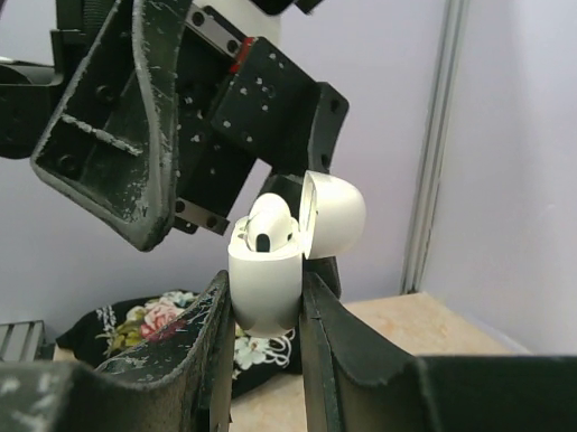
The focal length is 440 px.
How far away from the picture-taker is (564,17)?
0.65 m

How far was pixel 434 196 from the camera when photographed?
91.7cm

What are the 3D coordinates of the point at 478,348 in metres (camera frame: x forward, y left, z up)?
(0.740, -0.323, -0.225)

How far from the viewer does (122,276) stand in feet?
2.46

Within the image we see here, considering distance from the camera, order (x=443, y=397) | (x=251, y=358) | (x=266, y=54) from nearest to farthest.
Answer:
(x=443, y=397), (x=266, y=54), (x=251, y=358)

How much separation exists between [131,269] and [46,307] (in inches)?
5.85

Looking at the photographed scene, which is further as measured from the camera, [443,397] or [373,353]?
[373,353]

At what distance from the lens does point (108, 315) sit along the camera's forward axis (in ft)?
2.19

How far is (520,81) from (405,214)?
0.34m

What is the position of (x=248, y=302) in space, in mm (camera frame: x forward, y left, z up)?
(115, 11, -23)

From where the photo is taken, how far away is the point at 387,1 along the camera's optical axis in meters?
0.78

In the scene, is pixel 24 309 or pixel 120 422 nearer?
pixel 120 422

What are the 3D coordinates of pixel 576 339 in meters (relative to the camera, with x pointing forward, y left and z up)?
(0.654, -0.432, -0.186)

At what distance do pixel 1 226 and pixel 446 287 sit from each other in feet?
2.67

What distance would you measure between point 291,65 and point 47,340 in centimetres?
69.8

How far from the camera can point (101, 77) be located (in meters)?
0.17

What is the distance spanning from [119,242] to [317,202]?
675 millimetres

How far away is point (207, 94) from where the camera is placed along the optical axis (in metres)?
0.21

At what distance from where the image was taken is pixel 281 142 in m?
0.23

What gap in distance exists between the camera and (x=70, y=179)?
159mm

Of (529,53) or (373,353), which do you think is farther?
(529,53)

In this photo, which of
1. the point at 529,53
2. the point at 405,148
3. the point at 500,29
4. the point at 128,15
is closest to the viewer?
the point at 128,15

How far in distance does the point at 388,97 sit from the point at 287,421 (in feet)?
1.95
